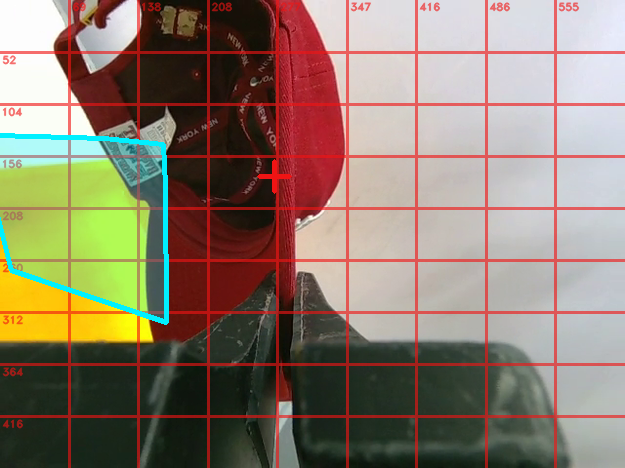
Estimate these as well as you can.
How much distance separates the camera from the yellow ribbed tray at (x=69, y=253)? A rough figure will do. around 0.38 meters
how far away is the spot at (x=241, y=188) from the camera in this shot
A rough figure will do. around 0.21 meters
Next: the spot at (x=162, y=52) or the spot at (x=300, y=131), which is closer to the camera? the spot at (x=300, y=131)
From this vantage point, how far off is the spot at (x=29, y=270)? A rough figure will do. around 0.35 meters
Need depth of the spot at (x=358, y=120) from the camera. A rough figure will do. around 0.45 meters
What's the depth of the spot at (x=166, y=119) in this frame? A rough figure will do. around 0.21 meters
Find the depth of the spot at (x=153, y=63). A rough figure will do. around 0.20 meters
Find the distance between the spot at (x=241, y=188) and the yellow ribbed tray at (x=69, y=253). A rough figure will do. around 0.27 meters
